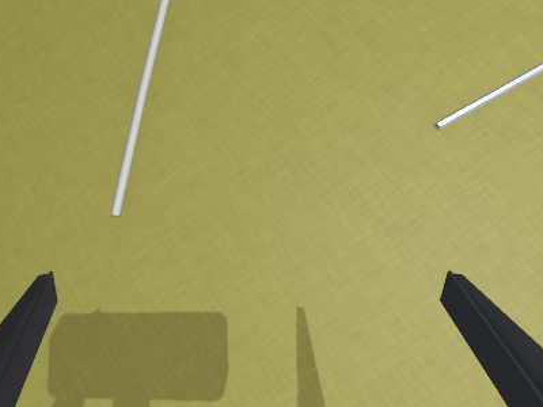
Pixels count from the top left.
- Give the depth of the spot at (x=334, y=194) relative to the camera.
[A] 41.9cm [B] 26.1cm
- [B]
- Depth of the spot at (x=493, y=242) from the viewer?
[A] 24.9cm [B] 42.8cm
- [A]
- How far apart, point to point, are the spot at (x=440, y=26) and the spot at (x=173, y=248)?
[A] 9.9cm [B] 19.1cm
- [B]
